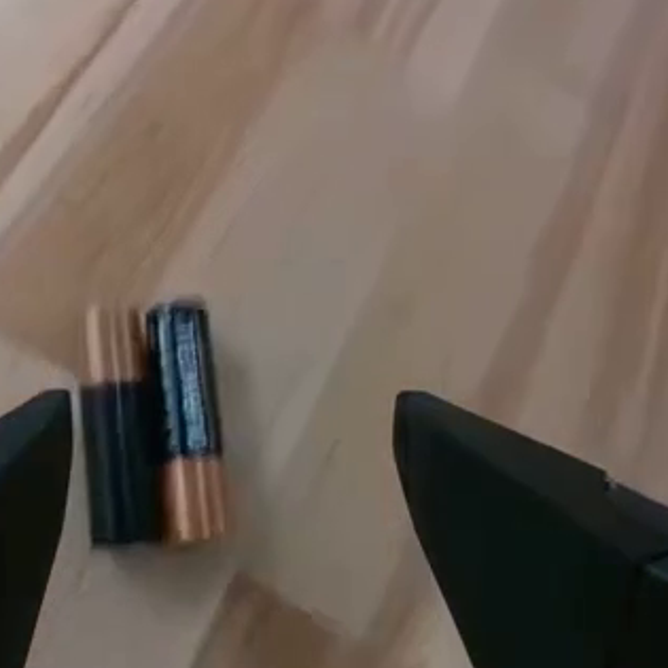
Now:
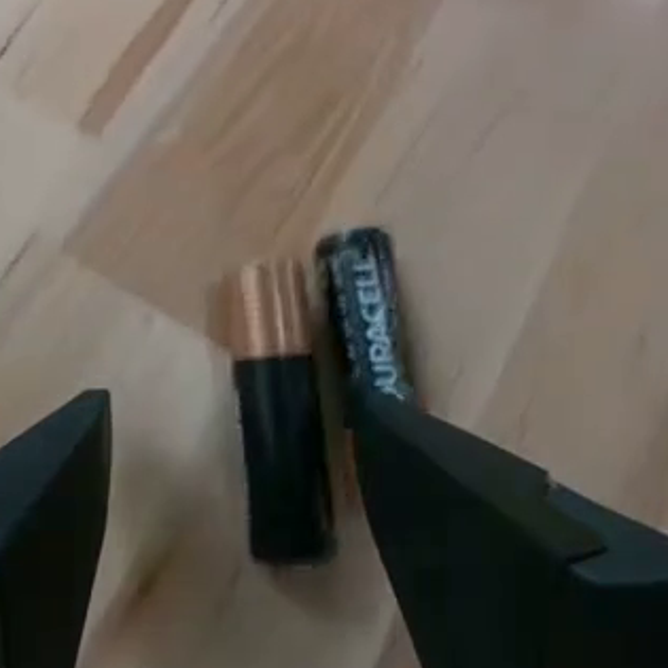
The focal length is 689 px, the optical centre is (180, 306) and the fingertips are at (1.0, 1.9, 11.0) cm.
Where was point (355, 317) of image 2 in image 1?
[173, 373]
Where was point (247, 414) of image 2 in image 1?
[88, 431]
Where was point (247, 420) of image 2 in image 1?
[88, 436]
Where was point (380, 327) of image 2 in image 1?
[193, 385]
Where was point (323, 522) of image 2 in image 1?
[162, 521]
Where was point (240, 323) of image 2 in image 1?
[84, 357]
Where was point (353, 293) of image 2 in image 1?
[173, 354]
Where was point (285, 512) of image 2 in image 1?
[117, 513]
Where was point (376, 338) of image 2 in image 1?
[189, 393]
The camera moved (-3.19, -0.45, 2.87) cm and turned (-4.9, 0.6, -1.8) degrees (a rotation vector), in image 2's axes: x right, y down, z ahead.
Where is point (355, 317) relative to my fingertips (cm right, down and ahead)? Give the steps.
Same point in image 1: (173, 373)
Lens distortion: small
Corrected for the turn = (173, 373) rotated by (4.9, -0.6, 1.8) degrees = (165, 314)
Disparity in x = 165 − 355 = -190 px
Pixels from centre = 165 − 180 = -15 px
Depth = (focal length × move right − pixels from centre × move ahead) / disparity = (689 × (-3.19) − (-15) × 2.87) / (-190) = (-2197.91 − (-43.05)) / (-190) = -2154.86 / (-190) = 11.3 cm
Right of the camera = (x − centre x) × depth / focal length = (355 − 180) × 11.3 / 689 = 2.9 cm
Down from the camera = (y − centre y) × depth / focal length = (317 − 306) × 11.3 / 689 = 0.2 cm
Offset = (right, down, depth) − fingertips = (2.9, 0.2, 11.3) − (1.0, 1.9, 11.0) = (1.9, -1.7, 0.3) cm
Between the fingers? maybe
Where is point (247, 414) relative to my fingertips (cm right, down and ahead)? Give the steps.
Same point in image 1: (88, 431)
Lens distortion: small
Corrected for the turn = (88, 431) rotated by (4.9, -0.6, 1.8) degrees = (79, 368)
Disparity in x = 79 − 247 = -168 px
Pixels from centre = 79 − 180 = -101 px
Depth = (focal length × move right − pixels from centre × move ahead) / disparity = (689 × (-3.19) − (-101) × 2.87) / (-168) = (-2197.91 − (-289.87)) / (-168) = -1908.04 / (-168) = 11.4 cm
Right of the camera = (x − centre x) × depth / focal length = (247 − 180) × 11.4 / 689 = 1.1 cm
Down from the camera = (y − centre y) × depth / focal length = (414 − 306) × 11.4 / 689 = 1.8 cm
Offset = (right, down, depth) − fingertips = (1.1, 1.8, 11.4) − (1.0, 1.9, 11.0) = (0.1, -0.1, 0.4) cm
Between the fingers? yes
